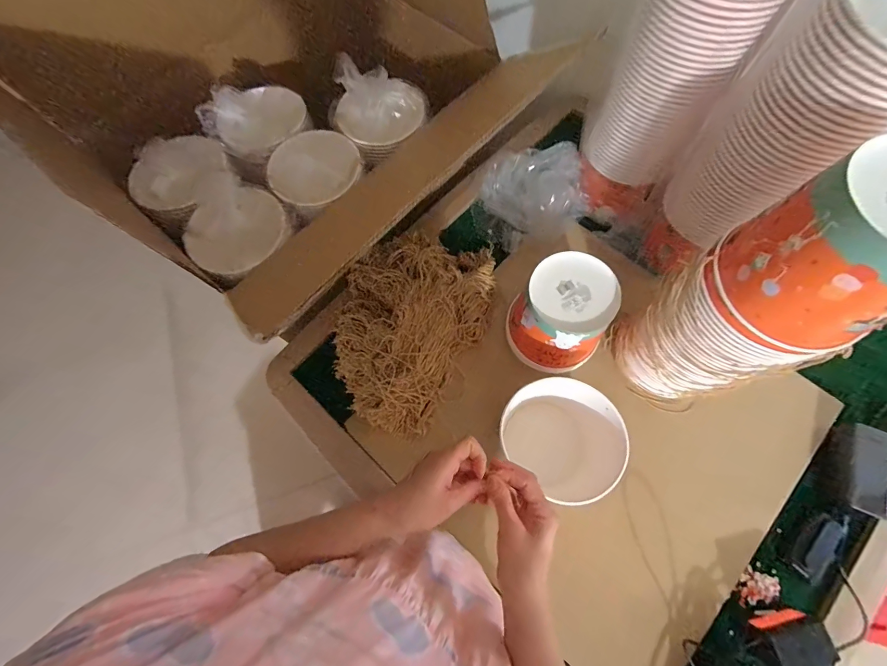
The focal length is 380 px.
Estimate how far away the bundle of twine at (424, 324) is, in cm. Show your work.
Edges: (414, 233), (414, 437)
Physical size ≈ 36.3 cm
Size in pixels = 437 - 233 = 204 px
Distance from the camera = focal length × physical size / size in pixels = 380 × 36.3 / 204 = 67.6 cm
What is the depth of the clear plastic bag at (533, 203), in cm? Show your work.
Edges: (478, 199), (581, 166)
Physical size ≈ 21.0 cm
Size in pixels = √((581 - 478)² + (199 - 166)²) = 108 px
Distance from the camera = focal length × physical size / size in pixels = 380 × 21.0 / 108 = 73.9 cm
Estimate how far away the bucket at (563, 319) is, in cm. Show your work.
Edges: (594, 256), (529, 366)
Physical size ≈ 20.4 cm
Size in pixels = √((594 - 529)² + (366 - 256)²) = 128 px
Distance from the camera = focal length × physical size / size in pixels = 380 × 20.4 / 128 = 60.6 cm
